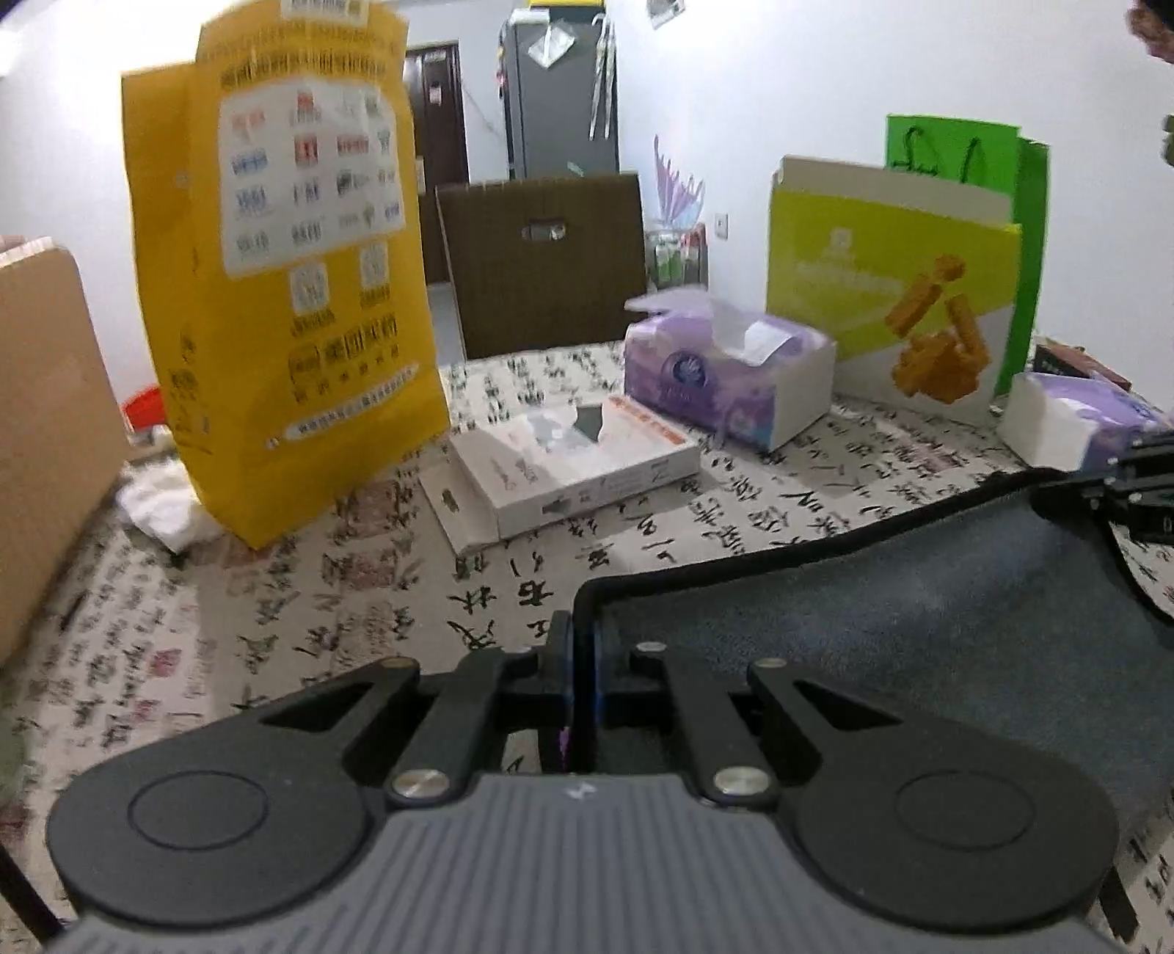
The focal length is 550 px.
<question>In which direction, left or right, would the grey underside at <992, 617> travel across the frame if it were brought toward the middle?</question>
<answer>left</answer>
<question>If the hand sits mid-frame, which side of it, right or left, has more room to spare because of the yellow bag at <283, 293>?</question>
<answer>right</answer>
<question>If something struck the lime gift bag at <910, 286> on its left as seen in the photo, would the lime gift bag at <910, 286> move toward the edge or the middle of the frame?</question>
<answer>the edge</answer>
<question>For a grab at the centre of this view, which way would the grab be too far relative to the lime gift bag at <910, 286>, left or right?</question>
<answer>left</answer>
